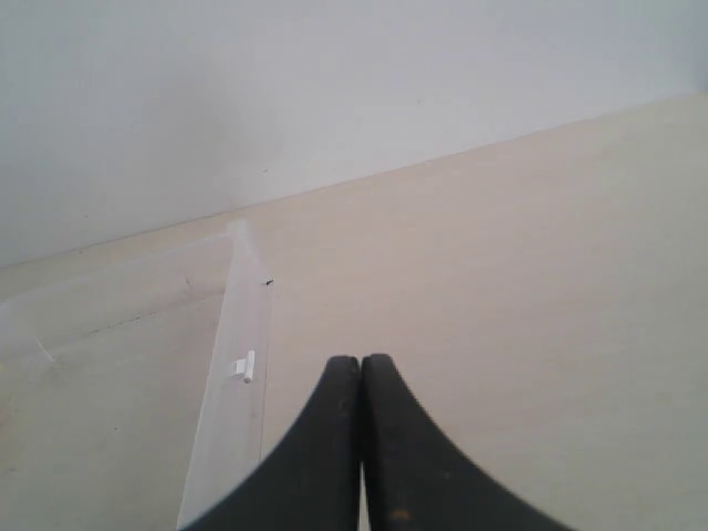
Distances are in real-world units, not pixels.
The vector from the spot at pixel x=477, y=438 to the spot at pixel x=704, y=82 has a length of 56.5 centimeters.
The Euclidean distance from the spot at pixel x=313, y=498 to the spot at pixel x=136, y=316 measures 51.8 centimeters.
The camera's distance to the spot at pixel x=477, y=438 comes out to 32.7 centimeters.
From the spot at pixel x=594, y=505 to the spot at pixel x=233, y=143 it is 53.9 centimeters.
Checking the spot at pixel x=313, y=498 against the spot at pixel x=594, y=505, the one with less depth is the spot at pixel x=313, y=498.
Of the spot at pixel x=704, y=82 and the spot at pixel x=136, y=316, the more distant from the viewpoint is the spot at pixel x=704, y=82.
